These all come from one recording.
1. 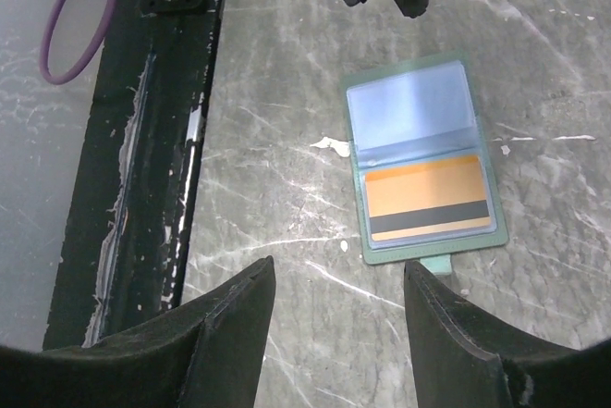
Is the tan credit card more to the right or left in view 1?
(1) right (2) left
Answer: (1) right
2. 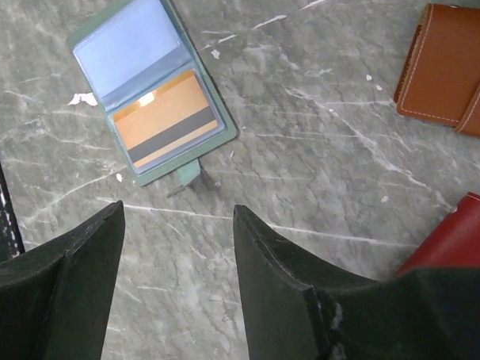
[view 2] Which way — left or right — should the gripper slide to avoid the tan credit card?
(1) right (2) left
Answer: (1) right
